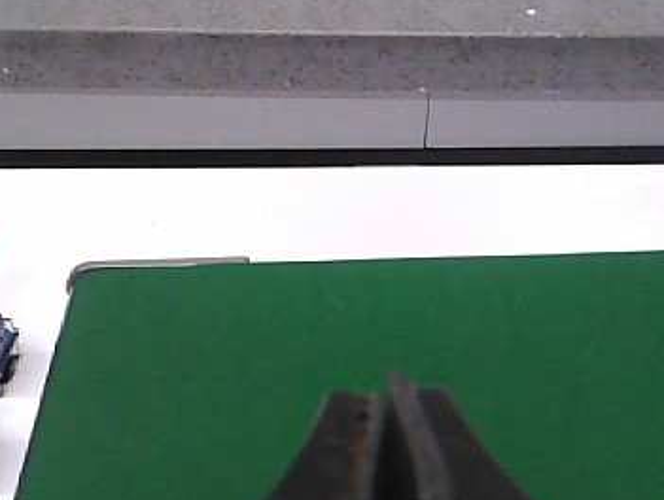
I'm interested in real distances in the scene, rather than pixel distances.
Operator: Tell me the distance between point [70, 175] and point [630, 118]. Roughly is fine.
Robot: about 37 cm
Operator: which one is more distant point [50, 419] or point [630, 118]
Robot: point [630, 118]
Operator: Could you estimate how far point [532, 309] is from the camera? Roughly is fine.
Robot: about 40 cm
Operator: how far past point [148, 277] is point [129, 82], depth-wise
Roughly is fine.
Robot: about 16 cm
